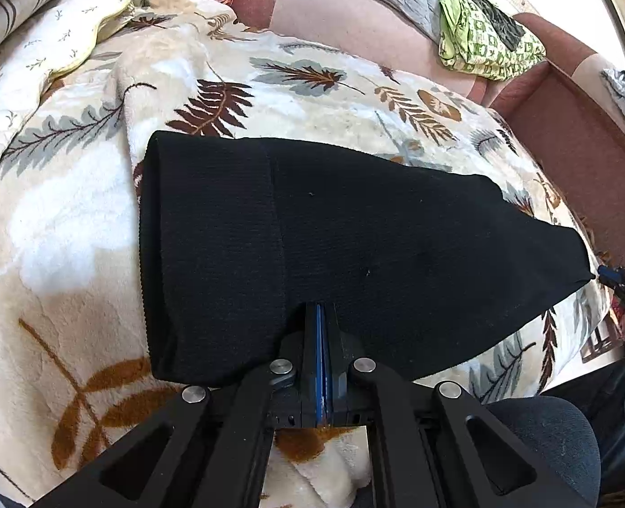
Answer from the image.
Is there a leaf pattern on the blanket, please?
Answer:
Yes, there is.
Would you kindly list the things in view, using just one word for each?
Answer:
Fabric, blanket, gripper, cloth, upholstery
Guess how far pixel (381, 227) is from the lens. Measure in metres.
Answer:
0.148 m
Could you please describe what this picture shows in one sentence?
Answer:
A black piece of fabric lies on a cream blanket with a leaf pattern, with a dark two-jawed gripper in front of it and reddish-brown and pink upholstery in the background.
Need the closer of the pants located at (339, 241) and the green cloth located at (487, 44) to the camera.
Answer:
the pants
please estimate depth for pixel (501, 236)
Measure in metres.
Answer:
0.214 m
